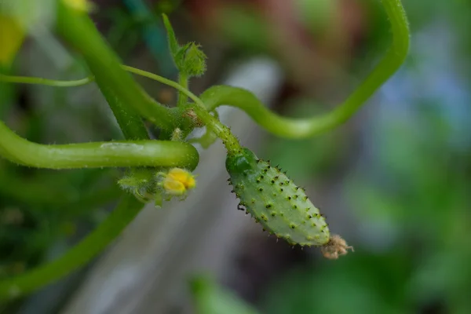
> Which is the far one, the spot at pixel <46, 151> or the spot at pixel <85, 252>?
Options: the spot at pixel <85, 252> | the spot at pixel <46, 151>
the spot at pixel <85, 252>
> Estimate the camera's range to the yellow cucumber blossom at <178, 181>.
Options: 45.6 centimeters | 23.7 centimeters
23.7 centimeters
> Depth estimate for the young green cucumber at <275, 200>, please.
Options: 51.2 centimeters | 25.2 centimeters
25.2 centimeters
> Tell me the distance between the young green cucumber at <275, 200> and the yellow cucumber blossom at <178, 181>.
Options: 0.9 centimeters | 1.4 centimeters | 2.1 centimeters | 3.3 centimeters
3.3 centimeters
> Of the spot at pixel <93, 157> and the spot at pixel <246, 99>, which is a longer way from the camera?
Options: the spot at pixel <246, 99> | the spot at pixel <93, 157>
the spot at pixel <246, 99>
